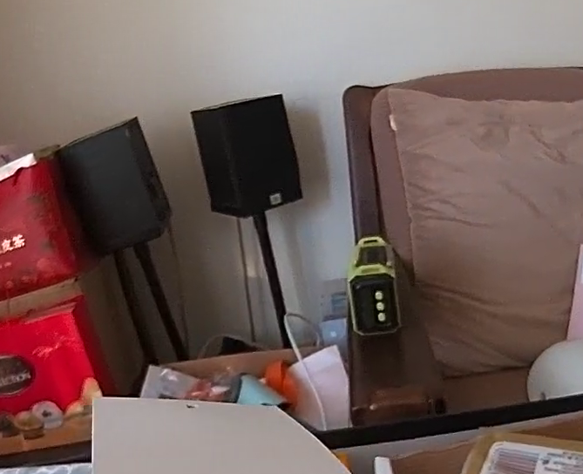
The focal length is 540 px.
What distance is pixel column 72, row 125 from the camera at?
about 47.7 inches

Tell me the distance between pixel column 264, row 172 and pixel column 232, row 416.
about 36.0 inches

I'd like to know the distance between pixel column 401, row 456 and pixel column 473, row 142.
about 29.6 inches

What's the depth of pixel column 232, row 416 in this frame?
about 6.1 inches

